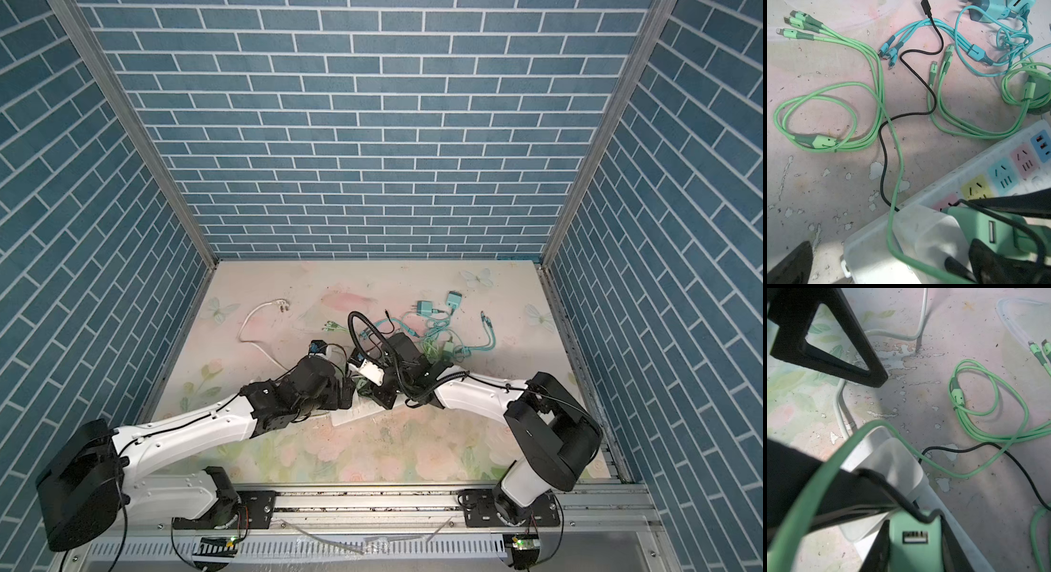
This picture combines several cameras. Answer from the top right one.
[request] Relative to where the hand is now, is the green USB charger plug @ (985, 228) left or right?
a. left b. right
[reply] b
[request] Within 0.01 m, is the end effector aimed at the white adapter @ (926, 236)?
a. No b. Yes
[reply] a
